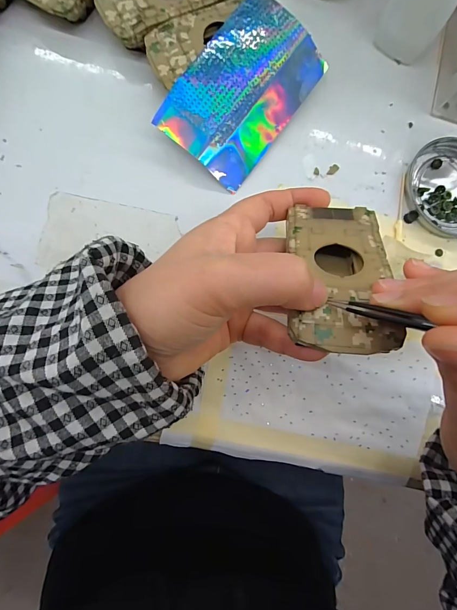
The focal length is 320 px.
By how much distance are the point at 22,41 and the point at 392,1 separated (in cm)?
27.8

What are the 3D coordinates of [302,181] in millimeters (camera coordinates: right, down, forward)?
(57, -95, 253)

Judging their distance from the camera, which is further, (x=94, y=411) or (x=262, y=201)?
(x=262, y=201)

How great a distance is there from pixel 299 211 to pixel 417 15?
20.3cm

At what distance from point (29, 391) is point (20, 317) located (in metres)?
0.034

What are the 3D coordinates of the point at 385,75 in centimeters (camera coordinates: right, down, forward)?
(13.0, -19.0, 27.7)

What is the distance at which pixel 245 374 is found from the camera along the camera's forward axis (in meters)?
0.227

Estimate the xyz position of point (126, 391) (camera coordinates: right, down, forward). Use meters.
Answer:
(-0.042, 0.036, 0.129)

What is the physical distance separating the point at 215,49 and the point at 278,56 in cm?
4.5

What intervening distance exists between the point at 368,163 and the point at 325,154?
0.036 meters

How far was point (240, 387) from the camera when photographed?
8.85 inches

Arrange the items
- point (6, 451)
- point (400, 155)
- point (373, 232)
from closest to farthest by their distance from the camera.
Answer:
point (6, 451)
point (373, 232)
point (400, 155)

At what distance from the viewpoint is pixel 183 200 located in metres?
0.242

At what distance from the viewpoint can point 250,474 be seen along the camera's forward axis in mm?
386

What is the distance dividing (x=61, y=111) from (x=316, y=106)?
0.194 m

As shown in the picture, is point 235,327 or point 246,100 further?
point 246,100

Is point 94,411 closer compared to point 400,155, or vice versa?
point 94,411

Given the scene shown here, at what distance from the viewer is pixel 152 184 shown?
241 mm

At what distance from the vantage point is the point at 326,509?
0.383 metres

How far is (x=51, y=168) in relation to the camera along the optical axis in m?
0.236

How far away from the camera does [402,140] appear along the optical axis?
10.56 inches

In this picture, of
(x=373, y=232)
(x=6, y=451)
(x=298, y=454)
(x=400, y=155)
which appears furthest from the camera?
(x=400, y=155)

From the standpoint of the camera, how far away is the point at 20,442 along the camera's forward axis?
0.428 feet
